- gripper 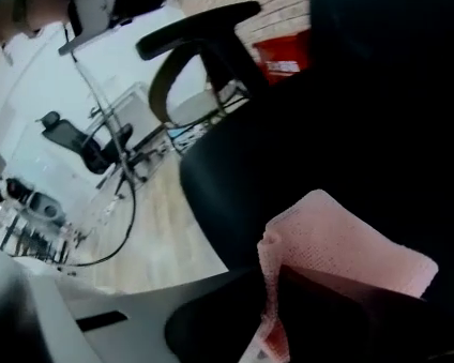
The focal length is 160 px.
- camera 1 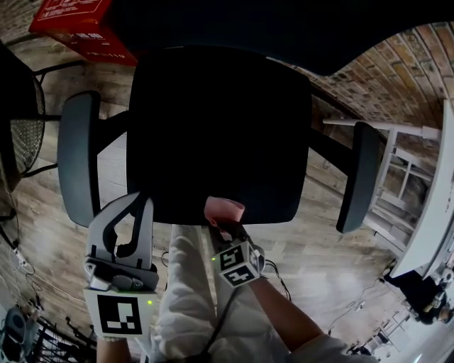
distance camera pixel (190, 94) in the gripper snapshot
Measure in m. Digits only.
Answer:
2.33
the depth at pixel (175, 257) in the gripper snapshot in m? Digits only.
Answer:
0.84
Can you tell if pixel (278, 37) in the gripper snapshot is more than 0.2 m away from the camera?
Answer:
yes
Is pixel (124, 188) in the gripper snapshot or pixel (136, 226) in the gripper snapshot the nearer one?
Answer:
pixel (136, 226) in the gripper snapshot
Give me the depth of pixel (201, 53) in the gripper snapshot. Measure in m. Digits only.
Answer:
0.52
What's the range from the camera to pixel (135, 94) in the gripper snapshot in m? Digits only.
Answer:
1.82
